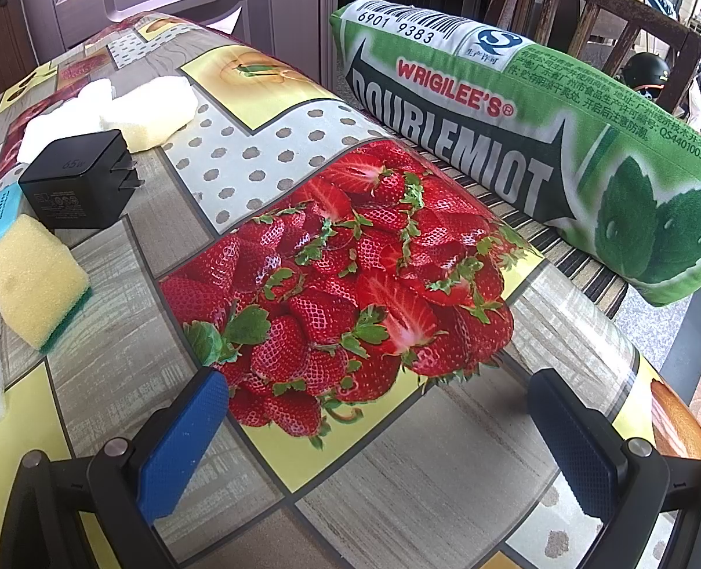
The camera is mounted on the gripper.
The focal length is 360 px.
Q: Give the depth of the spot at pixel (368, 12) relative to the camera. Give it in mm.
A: 398 millimetres
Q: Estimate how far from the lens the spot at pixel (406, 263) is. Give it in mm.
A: 132 millimetres
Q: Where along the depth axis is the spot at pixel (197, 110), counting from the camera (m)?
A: 0.198 metres
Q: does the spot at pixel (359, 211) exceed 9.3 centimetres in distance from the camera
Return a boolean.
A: true
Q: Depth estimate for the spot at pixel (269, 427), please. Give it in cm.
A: 10.1 centimetres
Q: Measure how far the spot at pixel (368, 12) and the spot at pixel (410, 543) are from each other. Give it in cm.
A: 55.5 centimetres
